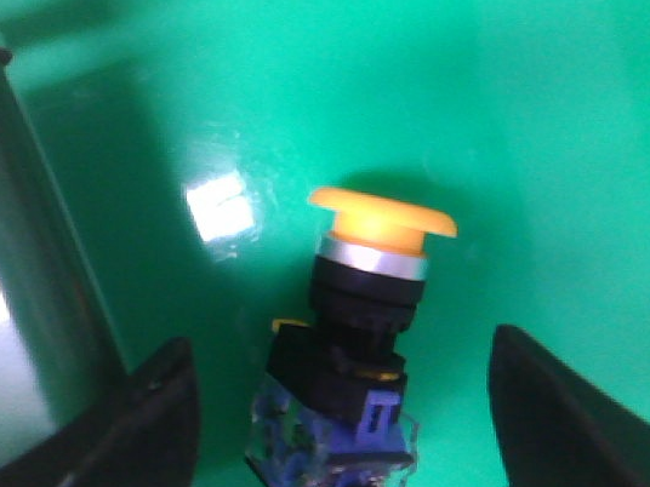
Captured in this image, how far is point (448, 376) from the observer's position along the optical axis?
179mm

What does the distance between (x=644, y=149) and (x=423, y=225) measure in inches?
3.34

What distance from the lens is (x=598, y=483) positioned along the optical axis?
0.07 metres

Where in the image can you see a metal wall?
[3,256]

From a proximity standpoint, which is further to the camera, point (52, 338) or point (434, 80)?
point (434, 80)

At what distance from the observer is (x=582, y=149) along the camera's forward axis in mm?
175

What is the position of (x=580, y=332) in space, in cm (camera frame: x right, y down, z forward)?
(7.7, 2.7, 18.0)

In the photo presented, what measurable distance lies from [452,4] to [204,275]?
0.10 meters

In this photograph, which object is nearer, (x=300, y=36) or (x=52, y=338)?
(x=52, y=338)

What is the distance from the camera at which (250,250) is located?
0.17m

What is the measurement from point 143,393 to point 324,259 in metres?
0.06

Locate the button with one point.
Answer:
(371, 268)

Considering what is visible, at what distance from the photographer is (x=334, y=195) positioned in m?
0.14

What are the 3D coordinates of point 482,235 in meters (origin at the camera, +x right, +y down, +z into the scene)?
(0.047, -0.002, 0.176)

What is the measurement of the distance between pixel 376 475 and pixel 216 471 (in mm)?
57

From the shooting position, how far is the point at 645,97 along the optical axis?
0.17 metres

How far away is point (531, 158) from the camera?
6.87 inches

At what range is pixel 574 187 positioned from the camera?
0.577 ft

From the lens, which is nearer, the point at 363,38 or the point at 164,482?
the point at 164,482
